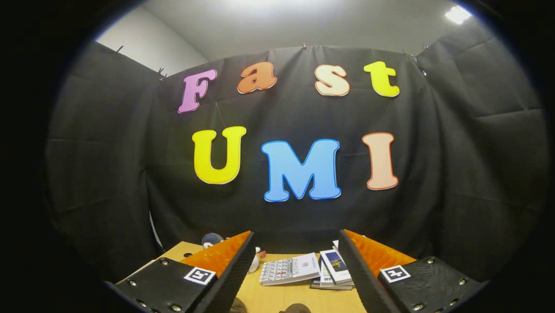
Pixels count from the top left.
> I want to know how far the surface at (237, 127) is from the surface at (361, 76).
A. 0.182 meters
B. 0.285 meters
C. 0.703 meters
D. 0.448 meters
C
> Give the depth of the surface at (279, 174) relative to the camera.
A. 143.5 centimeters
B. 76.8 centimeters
B
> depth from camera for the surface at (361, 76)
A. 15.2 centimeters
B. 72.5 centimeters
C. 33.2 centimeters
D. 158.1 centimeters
B
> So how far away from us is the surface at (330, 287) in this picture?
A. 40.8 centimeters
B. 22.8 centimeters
A
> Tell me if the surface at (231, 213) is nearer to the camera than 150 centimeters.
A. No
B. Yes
B
